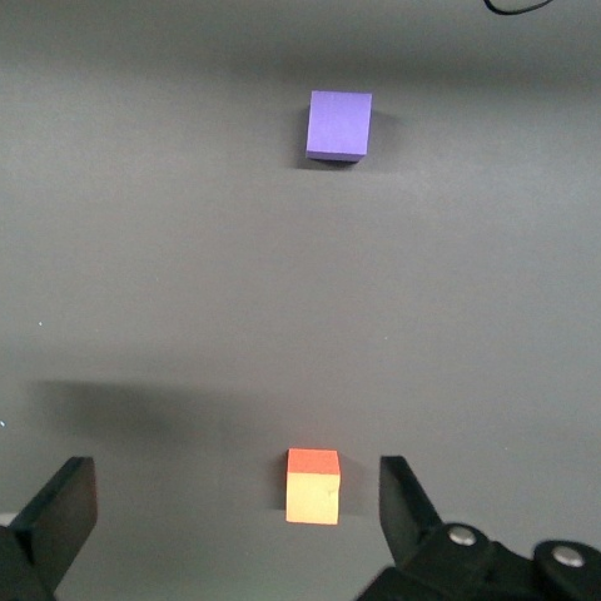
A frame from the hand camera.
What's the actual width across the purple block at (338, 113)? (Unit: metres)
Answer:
0.059 m
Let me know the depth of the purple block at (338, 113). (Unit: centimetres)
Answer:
48.8 cm
